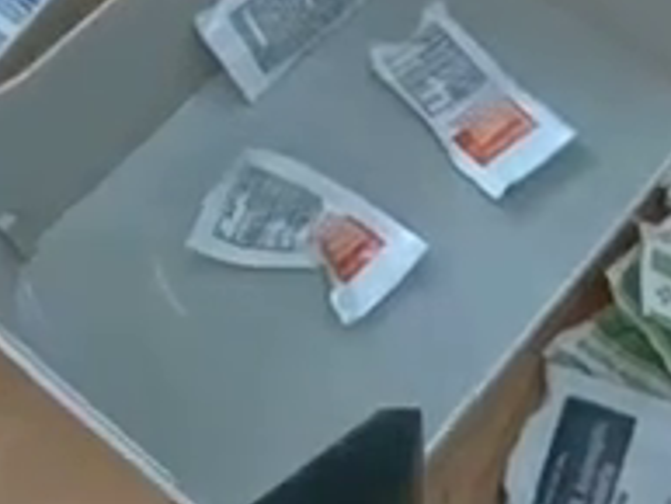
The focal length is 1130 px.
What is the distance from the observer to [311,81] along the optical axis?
1.103ft

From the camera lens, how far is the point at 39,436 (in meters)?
0.302

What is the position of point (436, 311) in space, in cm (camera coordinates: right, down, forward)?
(2.8, 1.6, 30.6)

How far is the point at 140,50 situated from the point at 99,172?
0.122 ft

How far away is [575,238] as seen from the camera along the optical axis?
31.2 centimetres

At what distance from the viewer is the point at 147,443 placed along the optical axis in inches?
11.67

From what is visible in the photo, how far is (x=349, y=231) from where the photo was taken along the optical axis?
31.3 cm

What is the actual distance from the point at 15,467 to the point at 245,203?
0.296 ft

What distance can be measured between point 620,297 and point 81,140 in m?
0.150

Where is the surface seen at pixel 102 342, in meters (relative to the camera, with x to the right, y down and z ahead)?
(-0.060, 0.024, 0.308)

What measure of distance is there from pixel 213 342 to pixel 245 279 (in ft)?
0.063

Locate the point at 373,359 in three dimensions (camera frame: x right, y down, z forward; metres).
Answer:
(0.011, 0.029, 0.302)

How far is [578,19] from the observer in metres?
0.337

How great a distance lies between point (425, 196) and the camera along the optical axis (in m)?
0.321

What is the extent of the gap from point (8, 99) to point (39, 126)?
0.054 feet

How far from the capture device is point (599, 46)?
1.097 feet

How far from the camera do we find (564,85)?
1.085 ft
